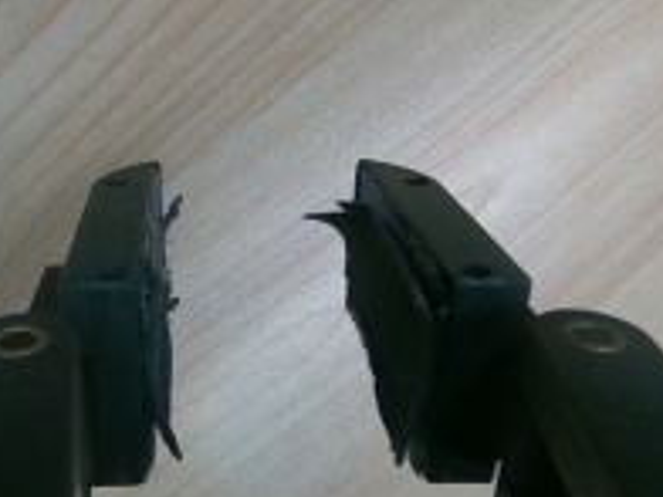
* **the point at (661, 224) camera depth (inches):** 8.1
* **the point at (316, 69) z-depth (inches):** 6.8
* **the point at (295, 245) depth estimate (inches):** 6.7
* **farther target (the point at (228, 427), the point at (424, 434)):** point at (228, 427)
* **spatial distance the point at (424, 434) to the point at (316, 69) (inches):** 4.2
